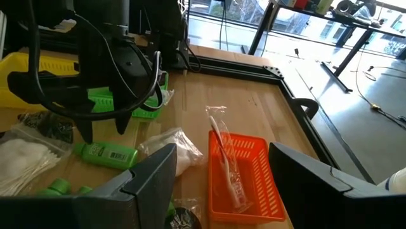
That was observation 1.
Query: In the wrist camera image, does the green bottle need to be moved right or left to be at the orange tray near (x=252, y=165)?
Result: right
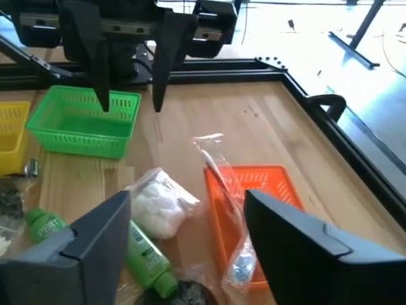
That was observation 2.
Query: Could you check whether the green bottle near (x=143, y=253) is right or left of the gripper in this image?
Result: left
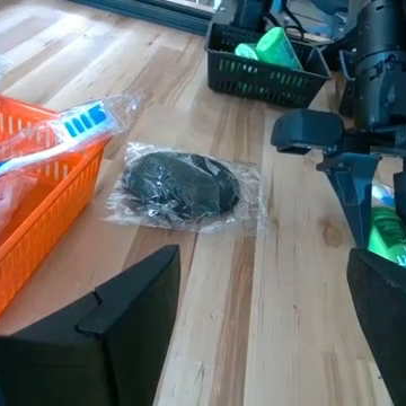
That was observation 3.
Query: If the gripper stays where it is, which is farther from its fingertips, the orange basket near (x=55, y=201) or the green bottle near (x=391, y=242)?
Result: the green bottle
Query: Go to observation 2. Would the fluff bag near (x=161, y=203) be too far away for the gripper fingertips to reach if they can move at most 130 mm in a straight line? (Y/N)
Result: Y
